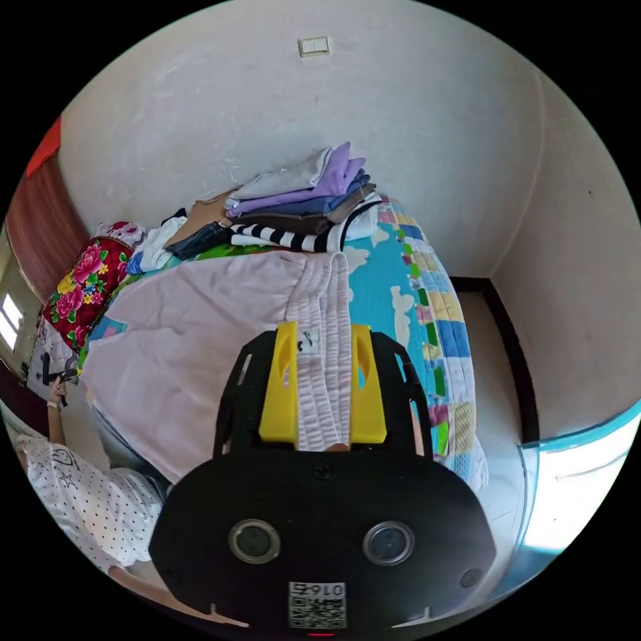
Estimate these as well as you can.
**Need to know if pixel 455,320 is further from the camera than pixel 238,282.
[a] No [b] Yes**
[a]

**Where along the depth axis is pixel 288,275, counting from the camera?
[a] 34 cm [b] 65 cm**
[a]

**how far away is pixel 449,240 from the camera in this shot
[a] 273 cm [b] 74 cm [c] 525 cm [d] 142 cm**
[b]

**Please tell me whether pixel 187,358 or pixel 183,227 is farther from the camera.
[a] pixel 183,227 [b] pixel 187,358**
[a]

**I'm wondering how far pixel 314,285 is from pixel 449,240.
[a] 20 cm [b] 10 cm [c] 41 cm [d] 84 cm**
[d]

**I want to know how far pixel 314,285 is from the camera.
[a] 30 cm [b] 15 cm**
[a]

